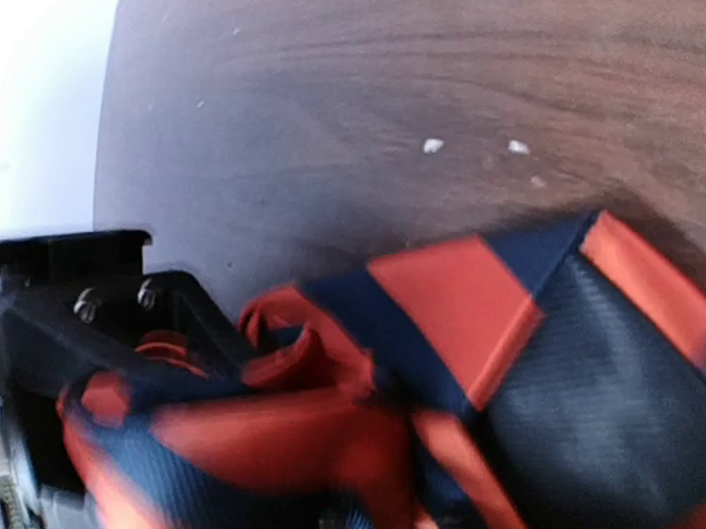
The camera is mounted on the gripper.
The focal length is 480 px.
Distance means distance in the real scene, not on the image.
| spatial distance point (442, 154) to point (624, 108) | 4cm. |
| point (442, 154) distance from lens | 9cm. |
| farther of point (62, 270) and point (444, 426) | Point (62, 270). |
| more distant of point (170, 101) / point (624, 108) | Point (170, 101). |
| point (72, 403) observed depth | 9cm. |
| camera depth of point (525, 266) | 7cm. |
